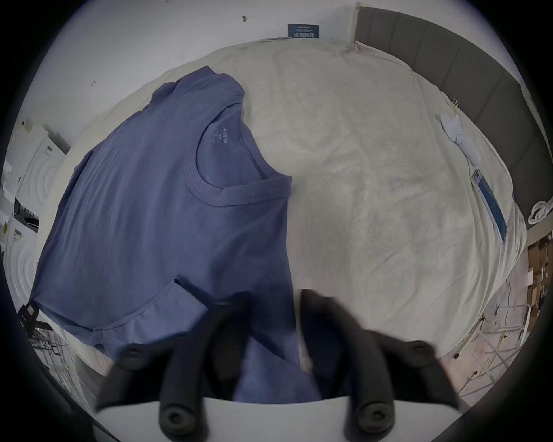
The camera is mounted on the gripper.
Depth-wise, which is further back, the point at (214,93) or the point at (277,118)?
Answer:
My answer is the point at (214,93).
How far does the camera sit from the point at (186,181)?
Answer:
19.9 centimeters from the camera.
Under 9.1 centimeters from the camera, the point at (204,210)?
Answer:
nope
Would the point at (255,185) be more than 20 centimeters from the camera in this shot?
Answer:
nope
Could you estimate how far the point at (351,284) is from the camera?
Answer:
11.8 centimeters.
